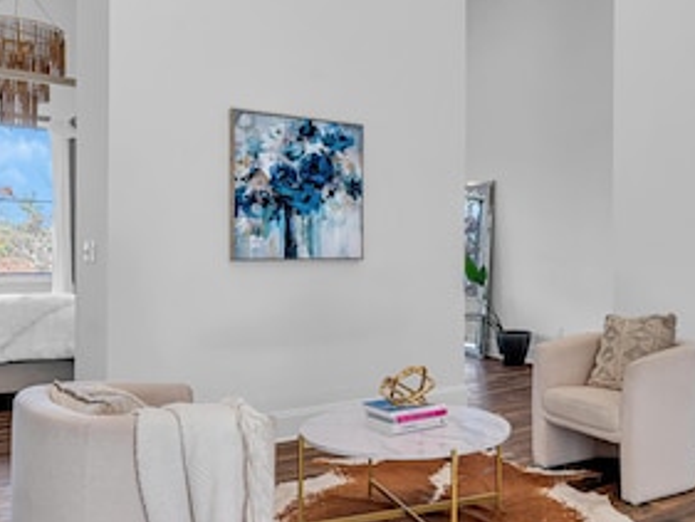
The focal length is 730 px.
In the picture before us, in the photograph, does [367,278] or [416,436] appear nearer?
[416,436]

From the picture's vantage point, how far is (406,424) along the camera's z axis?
2920 mm

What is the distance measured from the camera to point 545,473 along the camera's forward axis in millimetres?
3672

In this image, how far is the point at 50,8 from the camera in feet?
24.0

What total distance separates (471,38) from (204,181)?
198 inches

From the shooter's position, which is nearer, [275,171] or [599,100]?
[275,171]

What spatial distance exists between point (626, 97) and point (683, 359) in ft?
5.81

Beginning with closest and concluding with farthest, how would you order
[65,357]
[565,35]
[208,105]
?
1. [208,105]
2. [65,357]
3. [565,35]

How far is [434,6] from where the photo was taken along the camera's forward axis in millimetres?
5122

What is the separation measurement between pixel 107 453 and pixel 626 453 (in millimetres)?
2250

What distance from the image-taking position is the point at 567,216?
6900 mm

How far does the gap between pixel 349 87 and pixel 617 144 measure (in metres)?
1.75

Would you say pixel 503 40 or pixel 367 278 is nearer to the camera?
pixel 367 278

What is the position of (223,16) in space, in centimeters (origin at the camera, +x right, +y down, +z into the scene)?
(-69, -142, 436)

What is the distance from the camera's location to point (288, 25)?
4581mm

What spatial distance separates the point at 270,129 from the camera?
4.48m

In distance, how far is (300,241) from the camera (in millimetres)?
4587

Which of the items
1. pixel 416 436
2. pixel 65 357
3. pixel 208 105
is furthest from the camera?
pixel 65 357

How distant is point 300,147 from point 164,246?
1.02 metres

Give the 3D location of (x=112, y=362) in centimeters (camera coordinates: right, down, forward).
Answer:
(-121, 54, 407)

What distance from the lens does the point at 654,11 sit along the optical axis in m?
4.12

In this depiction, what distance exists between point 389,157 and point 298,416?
1.80 metres

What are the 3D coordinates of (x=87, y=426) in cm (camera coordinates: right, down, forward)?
(-66, 43, 200)
